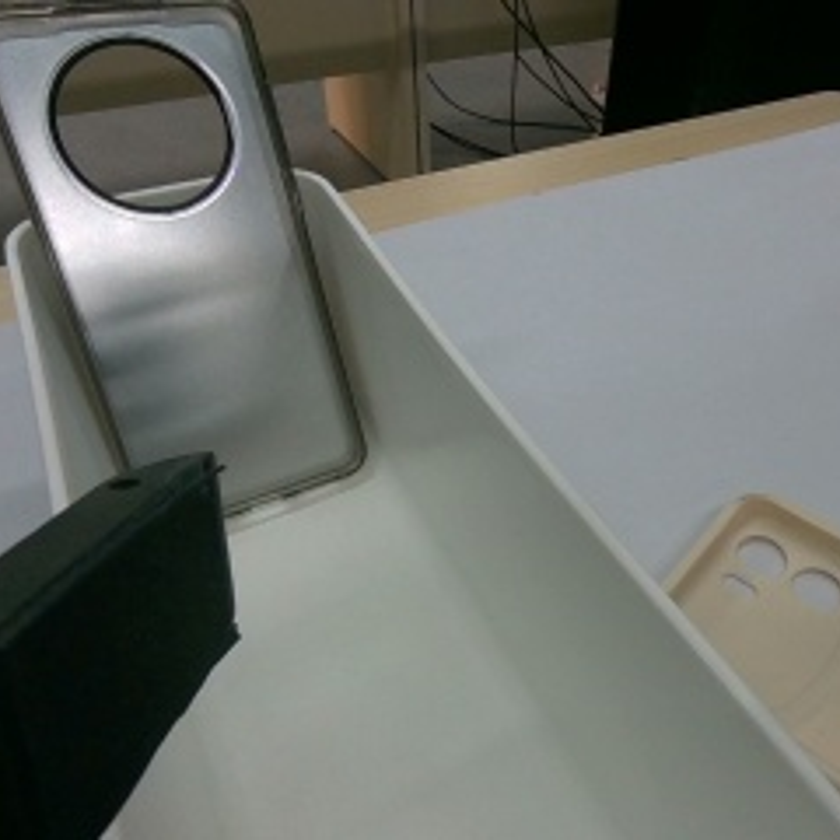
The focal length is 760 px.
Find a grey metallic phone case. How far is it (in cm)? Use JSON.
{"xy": [194, 295], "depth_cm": 25.1}
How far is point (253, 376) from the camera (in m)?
0.26
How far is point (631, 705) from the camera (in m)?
0.17
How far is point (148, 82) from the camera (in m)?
1.45
